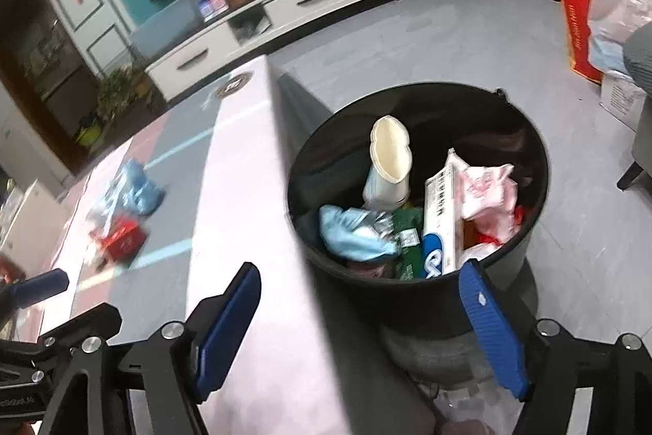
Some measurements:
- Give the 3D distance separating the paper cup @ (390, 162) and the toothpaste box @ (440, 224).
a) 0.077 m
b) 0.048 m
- a)
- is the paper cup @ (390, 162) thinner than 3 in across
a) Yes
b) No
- a)
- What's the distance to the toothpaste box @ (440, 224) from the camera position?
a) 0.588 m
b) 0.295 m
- b)
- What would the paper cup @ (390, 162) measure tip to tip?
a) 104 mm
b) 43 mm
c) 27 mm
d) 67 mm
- a)
